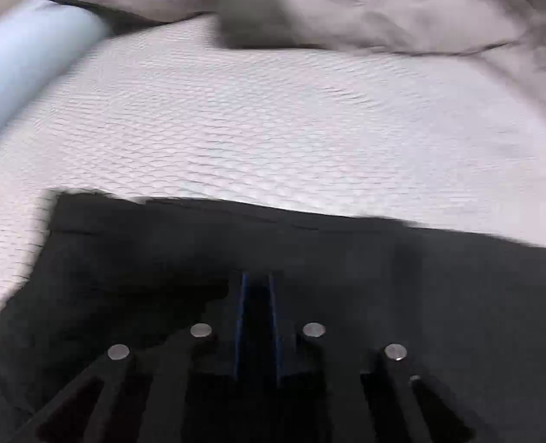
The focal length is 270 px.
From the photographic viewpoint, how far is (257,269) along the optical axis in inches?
4.86

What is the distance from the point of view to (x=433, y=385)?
0.174ft

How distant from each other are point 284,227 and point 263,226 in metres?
0.01

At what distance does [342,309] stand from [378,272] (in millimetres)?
27

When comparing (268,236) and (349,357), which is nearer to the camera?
(349,357)

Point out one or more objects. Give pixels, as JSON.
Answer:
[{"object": "mattress", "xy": [263, 125]}]

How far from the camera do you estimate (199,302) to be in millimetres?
113

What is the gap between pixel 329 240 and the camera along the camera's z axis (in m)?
0.13

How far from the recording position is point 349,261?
12.7 centimetres

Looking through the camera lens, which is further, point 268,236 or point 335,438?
point 268,236

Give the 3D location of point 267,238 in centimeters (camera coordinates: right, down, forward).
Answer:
(-0.3, 0.8, 13.3)

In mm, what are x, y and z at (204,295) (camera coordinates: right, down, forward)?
(-30, 34, 115)

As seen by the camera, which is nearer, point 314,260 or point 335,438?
point 335,438

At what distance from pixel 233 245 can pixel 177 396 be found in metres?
0.09

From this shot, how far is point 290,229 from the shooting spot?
5.36 inches

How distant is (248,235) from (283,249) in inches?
0.76

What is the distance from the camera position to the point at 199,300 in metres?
0.11

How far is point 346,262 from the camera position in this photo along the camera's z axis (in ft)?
0.42
